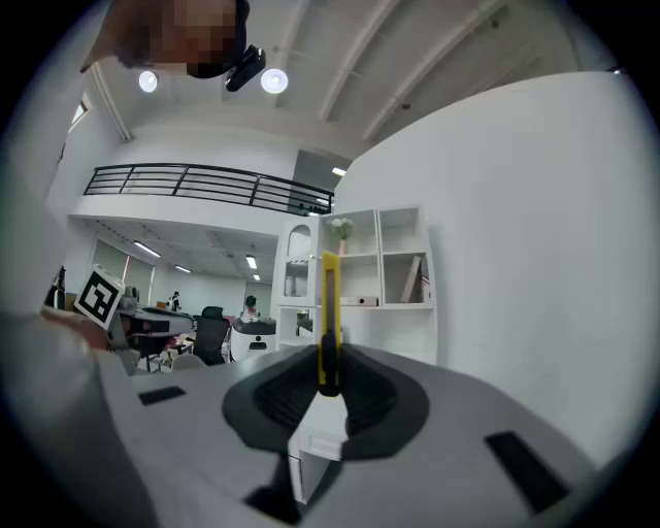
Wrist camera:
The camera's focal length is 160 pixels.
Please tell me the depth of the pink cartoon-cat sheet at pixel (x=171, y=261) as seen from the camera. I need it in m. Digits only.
Pink cartoon-cat sheet not found
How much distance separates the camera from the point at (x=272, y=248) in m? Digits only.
3.40
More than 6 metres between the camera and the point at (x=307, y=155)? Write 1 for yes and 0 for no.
0
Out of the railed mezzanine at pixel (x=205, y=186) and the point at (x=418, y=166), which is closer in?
point at (x=418, y=166)
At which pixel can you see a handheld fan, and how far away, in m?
No handheld fan in this image
